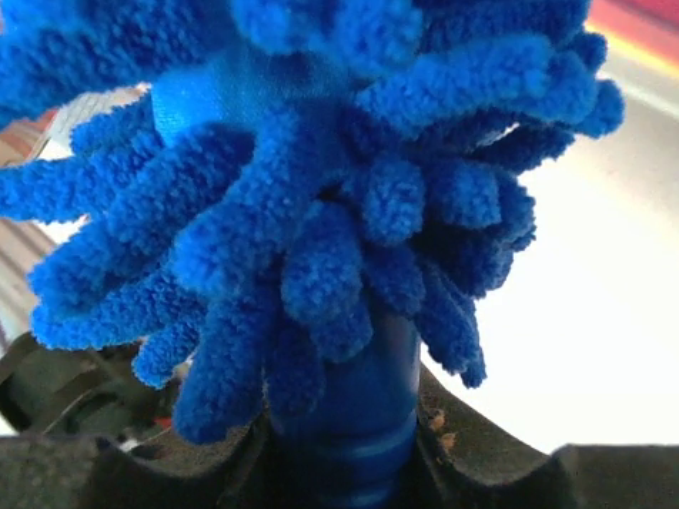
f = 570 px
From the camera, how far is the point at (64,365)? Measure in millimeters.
Estimated at 397 millimeters.
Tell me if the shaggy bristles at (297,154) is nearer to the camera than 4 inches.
yes
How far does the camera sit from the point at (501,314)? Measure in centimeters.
44.0 centimeters or so.
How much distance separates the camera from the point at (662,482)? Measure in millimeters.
32 millimeters, roughly.
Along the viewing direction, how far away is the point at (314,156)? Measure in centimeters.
I'd estimate 6.7 centimeters.
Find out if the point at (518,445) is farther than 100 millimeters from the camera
no
